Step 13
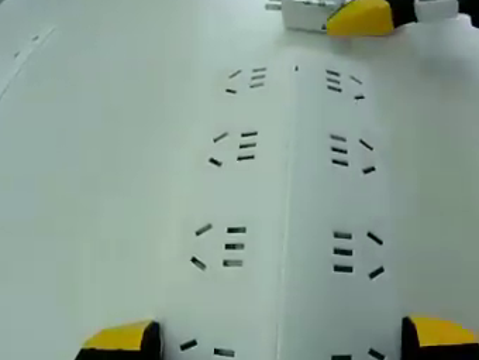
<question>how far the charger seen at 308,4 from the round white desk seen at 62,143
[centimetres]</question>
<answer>20.5 centimeters or so.</answer>
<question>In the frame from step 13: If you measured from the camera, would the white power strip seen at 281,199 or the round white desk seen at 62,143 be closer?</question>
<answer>The white power strip is closer.</answer>
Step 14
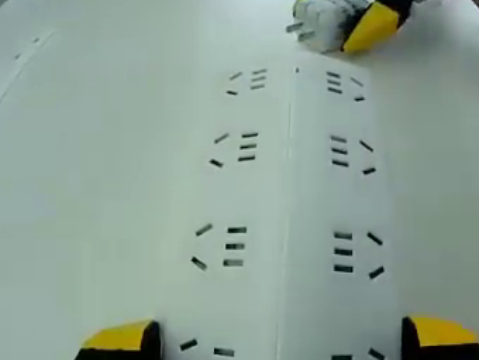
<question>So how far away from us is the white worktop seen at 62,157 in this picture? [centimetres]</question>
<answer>Estimated at 18.2 centimeters.</answer>
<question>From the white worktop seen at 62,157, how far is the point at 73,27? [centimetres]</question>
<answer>Just about 22.5 centimeters.</answer>
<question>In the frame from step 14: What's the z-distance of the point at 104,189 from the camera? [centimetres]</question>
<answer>Around 16.3 centimeters.</answer>
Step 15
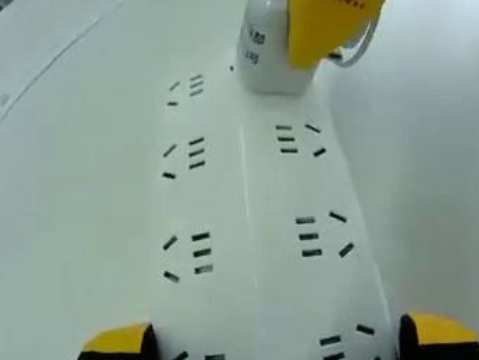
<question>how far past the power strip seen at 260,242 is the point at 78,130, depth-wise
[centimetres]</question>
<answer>7.9 centimeters behind.</answer>
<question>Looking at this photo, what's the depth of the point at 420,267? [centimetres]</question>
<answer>The point at 420,267 sits about 11.6 centimeters away.</answer>
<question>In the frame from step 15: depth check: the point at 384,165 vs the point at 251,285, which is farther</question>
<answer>The point at 384,165 is the farther one.</answer>
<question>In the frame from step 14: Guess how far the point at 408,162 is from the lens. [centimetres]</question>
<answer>Approximately 14.9 centimeters.</answer>
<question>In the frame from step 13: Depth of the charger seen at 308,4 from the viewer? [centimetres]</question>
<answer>Its depth is about 19.1 centimeters.</answer>
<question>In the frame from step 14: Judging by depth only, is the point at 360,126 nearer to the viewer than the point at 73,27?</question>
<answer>Yes</answer>
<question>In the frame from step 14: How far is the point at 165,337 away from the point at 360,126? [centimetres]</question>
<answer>Approximately 12.6 centimeters.</answer>
